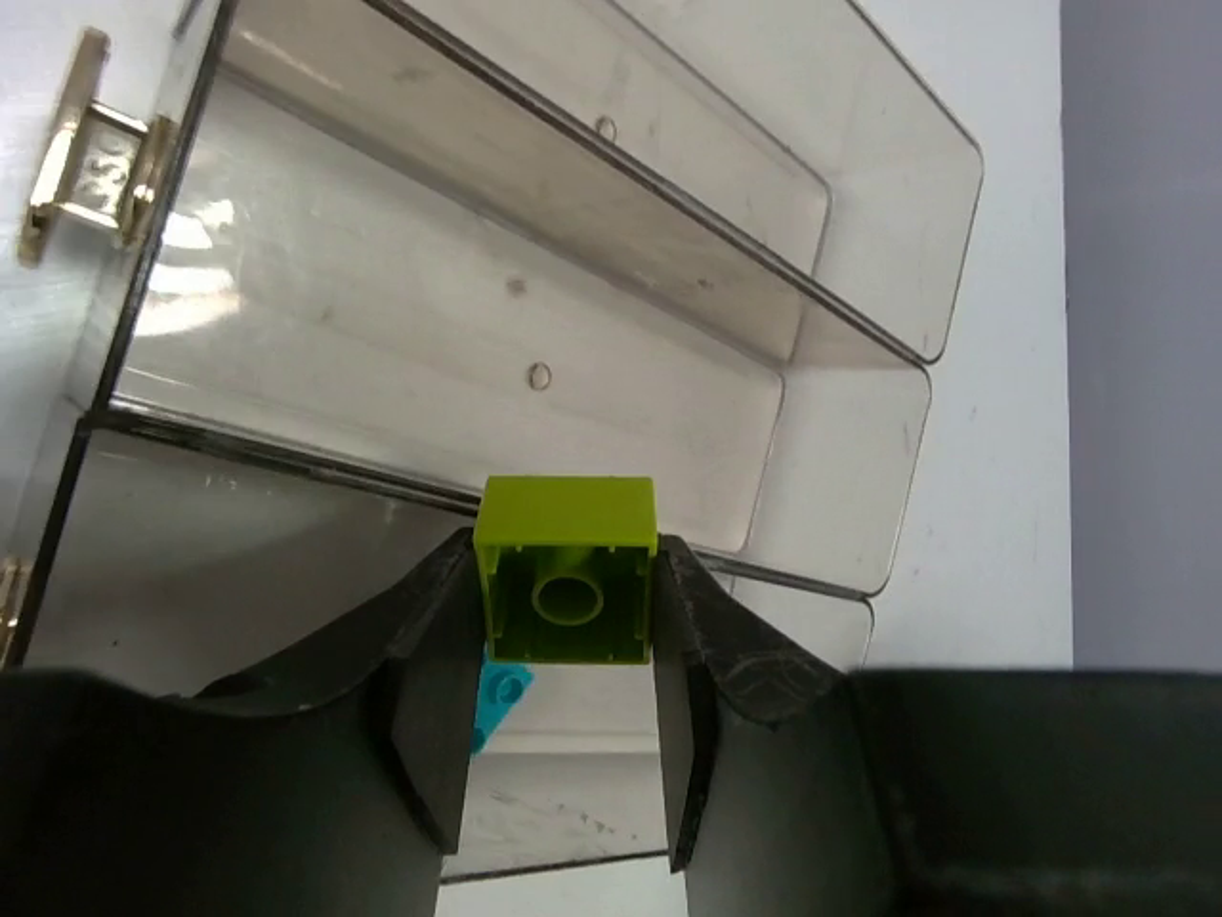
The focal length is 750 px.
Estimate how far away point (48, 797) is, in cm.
3.5
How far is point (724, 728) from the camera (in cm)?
5.8
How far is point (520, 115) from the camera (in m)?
0.21
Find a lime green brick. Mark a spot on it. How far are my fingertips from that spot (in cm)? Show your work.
Where the fingertips would meet: pixel (569, 550), depth ~ 14.9 cm
Lime green brick: pixel (566, 545), depth ~ 13.4 cm
Ahead = object depth - fingertip depth = 13.4 - 14.9 = -1.5 cm
Right of the fingertips ~ 0.0 cm
Down from the fingertips ~ -0.3 cm
Distance = sqrt(ahead**2 + right**2 + down**2) = sqrt((-1.5)**2 + 0.0**2 + (-0.3)**2) = 1.5 cm
